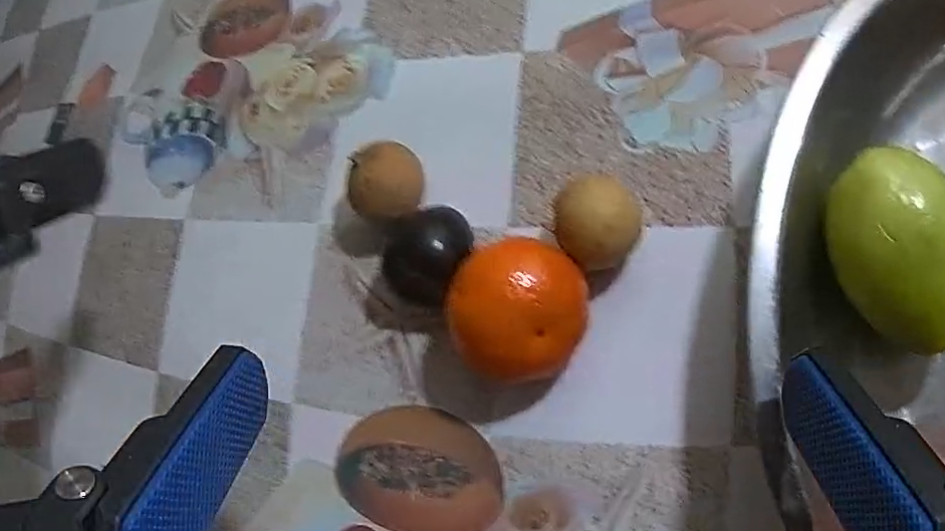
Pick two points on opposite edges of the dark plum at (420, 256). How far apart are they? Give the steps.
True size ≈ 2.9 cm
Opposite edges: (400, 298), (445, 205)
Apparent size = √((445 − 400)² + (298 − 205)²) = 103 px
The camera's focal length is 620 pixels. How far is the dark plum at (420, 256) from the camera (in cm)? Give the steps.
Distance = focal length × true size / apparent size = 620 × 2.9 / 103 = 17.5 cm
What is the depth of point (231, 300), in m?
0.198
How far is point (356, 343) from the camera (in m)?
0.181
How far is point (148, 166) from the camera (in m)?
0.234
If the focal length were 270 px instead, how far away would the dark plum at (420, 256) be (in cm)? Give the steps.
Distance = focal length × true size / apparent size = 270 × 2.9 / 103 = 7.6 cm
